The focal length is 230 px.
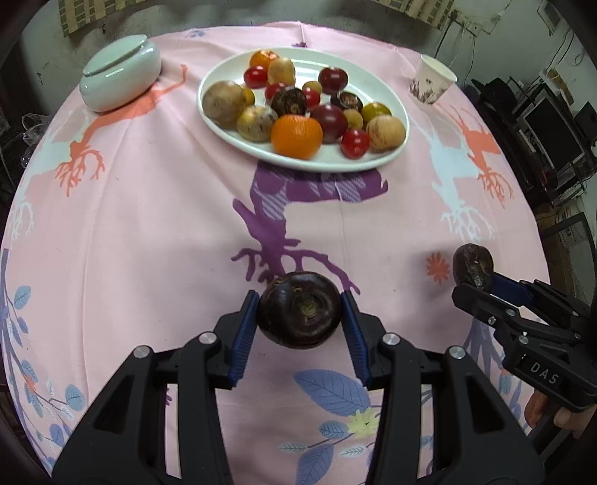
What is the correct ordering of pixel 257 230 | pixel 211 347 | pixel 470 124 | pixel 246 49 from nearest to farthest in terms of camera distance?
pixel 211 347 → pixel 257 230 → pixel 246 49 → pixel 470 124

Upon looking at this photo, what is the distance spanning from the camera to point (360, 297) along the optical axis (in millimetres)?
184

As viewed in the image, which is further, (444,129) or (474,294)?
(444,129)

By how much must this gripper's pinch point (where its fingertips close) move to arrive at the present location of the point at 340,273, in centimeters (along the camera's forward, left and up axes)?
(5.8, -3.5, 0.5)

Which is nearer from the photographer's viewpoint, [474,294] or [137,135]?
[474,294]

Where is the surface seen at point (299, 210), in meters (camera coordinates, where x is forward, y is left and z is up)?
(0.201, -0.001, 0.023)

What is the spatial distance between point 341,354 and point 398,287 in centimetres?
7.9

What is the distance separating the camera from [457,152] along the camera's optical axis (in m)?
0.280

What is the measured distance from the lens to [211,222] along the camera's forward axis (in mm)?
184

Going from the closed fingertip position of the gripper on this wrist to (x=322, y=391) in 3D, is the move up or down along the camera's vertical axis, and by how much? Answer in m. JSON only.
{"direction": "down", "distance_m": 0.089}

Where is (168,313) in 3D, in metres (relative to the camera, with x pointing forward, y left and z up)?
(0.153, 0.102, -0.060)

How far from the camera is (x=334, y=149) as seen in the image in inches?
8.99

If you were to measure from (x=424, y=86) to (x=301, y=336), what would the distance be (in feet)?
1.323

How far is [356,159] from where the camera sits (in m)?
0.225

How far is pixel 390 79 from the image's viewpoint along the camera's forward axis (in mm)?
323

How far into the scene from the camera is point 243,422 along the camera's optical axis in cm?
13.2

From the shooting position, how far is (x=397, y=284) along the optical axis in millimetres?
194

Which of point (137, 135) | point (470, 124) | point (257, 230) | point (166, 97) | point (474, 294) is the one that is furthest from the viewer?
point (470, 124)

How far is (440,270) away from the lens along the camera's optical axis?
0.207m

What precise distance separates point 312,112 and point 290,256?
14.3 centimetres

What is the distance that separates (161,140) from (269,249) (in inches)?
6.79

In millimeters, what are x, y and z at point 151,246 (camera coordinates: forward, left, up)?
(167, 126, -8)

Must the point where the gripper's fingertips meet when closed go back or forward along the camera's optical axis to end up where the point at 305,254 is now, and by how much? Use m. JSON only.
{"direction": "forward", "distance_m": 0.058}

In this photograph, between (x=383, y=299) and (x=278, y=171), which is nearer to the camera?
(x=383, y=299)

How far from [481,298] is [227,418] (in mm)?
204

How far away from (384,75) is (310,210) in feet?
1.094

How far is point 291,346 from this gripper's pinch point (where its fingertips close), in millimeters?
31
